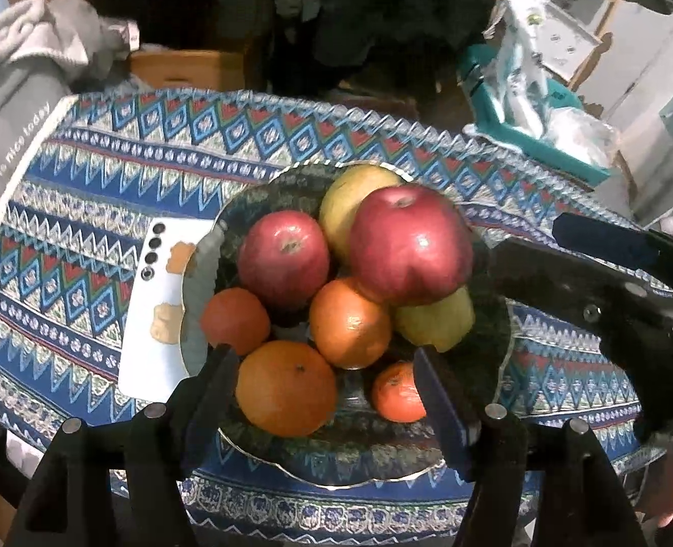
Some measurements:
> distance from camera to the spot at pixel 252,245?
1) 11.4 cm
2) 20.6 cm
2
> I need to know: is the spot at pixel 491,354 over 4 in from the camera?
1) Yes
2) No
1
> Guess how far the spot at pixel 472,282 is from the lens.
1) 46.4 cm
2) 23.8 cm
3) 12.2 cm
2
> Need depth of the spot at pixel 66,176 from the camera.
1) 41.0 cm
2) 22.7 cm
2
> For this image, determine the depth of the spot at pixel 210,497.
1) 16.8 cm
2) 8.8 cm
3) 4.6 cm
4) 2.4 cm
1
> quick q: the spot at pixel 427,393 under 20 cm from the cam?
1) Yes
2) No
1
